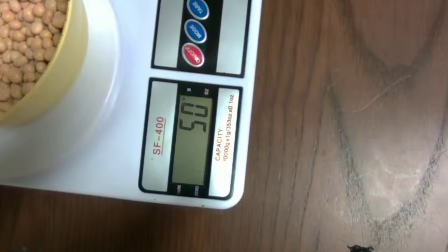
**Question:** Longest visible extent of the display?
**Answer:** Probably 5.2 cm.

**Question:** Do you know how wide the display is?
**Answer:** 2.0 cm or so.

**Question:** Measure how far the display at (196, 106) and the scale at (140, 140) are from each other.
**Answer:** ~3.9 cm

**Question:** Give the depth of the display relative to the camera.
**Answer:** The display sits about 19.7 cm away.

